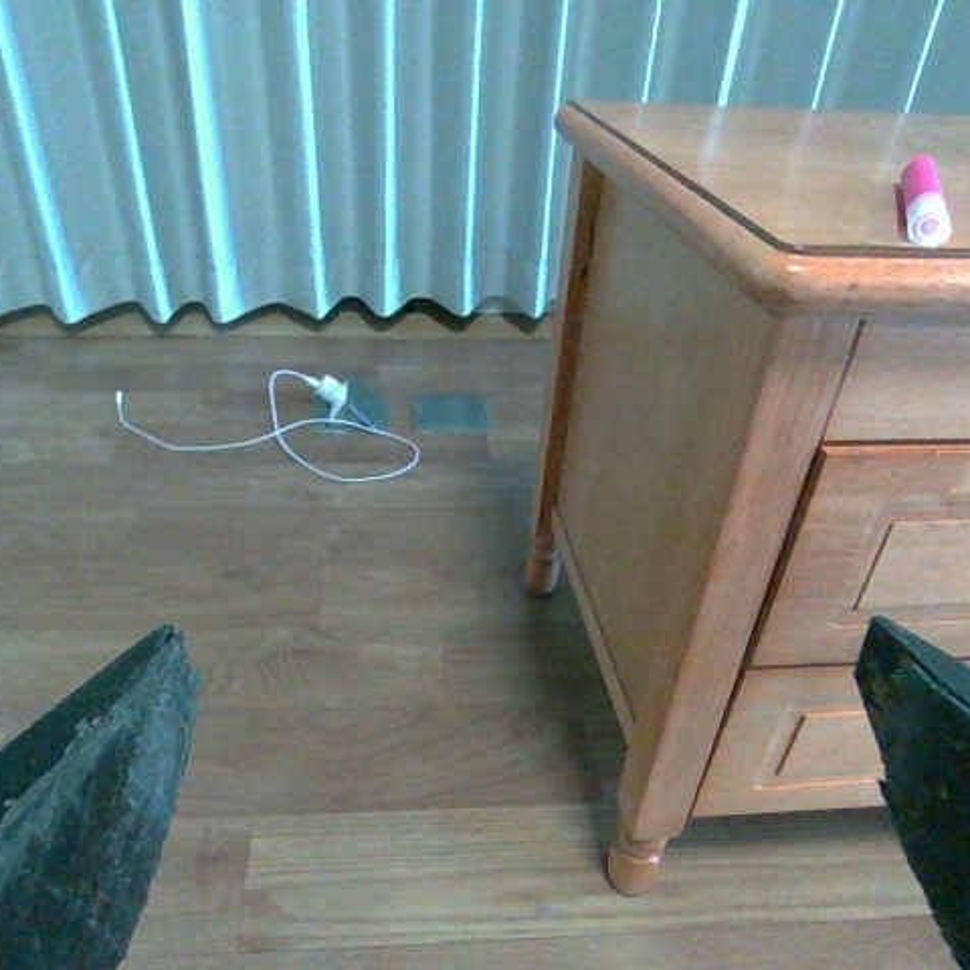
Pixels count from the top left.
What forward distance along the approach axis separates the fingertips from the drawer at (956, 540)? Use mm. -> 277 millimeters
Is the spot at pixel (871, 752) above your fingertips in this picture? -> no
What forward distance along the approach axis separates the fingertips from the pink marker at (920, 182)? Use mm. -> 326 millimeters
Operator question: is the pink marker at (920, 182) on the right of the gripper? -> yes
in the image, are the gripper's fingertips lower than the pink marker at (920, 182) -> yes
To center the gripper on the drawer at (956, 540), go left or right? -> right
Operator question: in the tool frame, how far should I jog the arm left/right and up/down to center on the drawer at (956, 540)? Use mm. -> 266 millimeters right, 166 millimeters down
